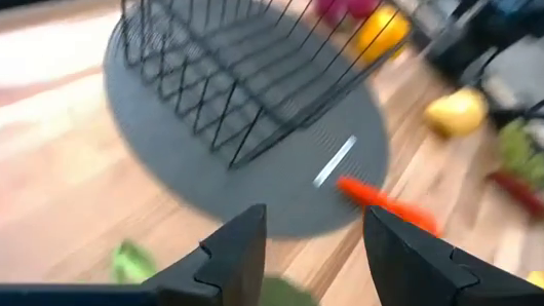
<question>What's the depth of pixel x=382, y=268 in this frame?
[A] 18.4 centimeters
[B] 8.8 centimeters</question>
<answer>[B] 8.8 centimeters</answer>
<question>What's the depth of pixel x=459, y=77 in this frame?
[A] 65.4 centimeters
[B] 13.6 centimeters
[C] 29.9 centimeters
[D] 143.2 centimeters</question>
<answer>[A] 65.4 centimeters</answer>
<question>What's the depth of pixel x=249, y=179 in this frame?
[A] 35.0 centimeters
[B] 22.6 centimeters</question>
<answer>[A] 35.0 centimeters</answer>
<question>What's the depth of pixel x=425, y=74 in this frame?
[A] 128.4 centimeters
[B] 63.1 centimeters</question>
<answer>[B] 63.1 centimeters</answer>
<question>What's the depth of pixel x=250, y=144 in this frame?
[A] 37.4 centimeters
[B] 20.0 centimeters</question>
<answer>[A] 37.4 centimeters</answer>
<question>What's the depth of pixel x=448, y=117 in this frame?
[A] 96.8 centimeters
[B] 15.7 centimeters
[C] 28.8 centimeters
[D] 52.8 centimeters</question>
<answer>[D] 52.8 centimeters</answer>
